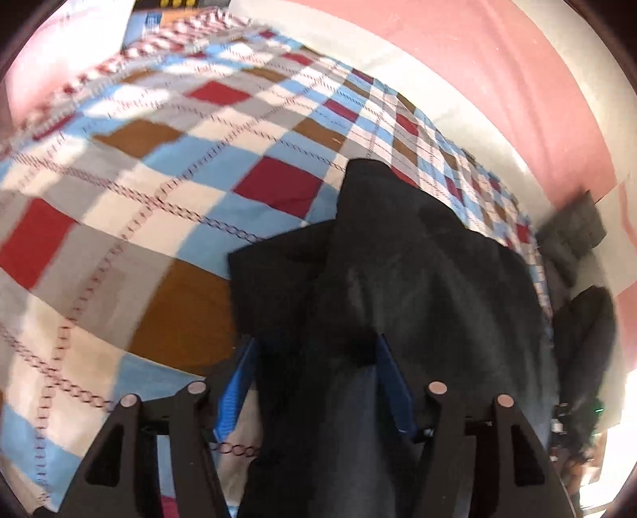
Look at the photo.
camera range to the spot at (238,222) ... 0.184m
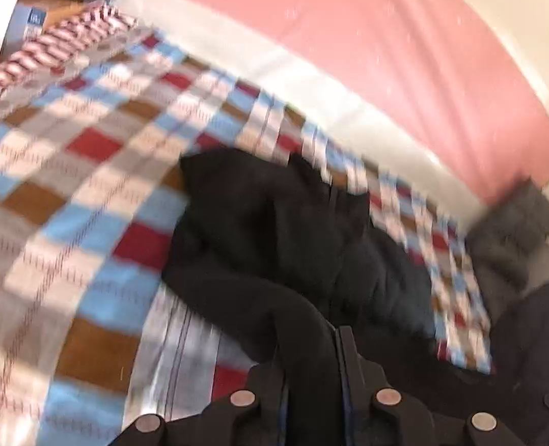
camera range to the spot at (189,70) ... 0.675m
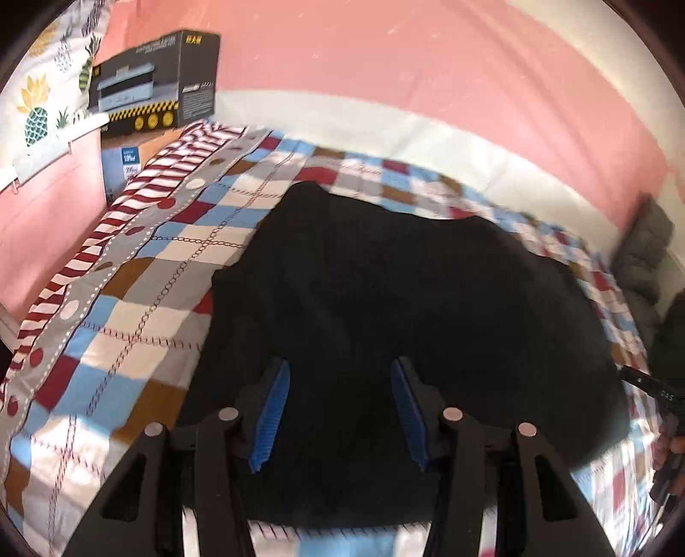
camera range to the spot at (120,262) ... 0.234m
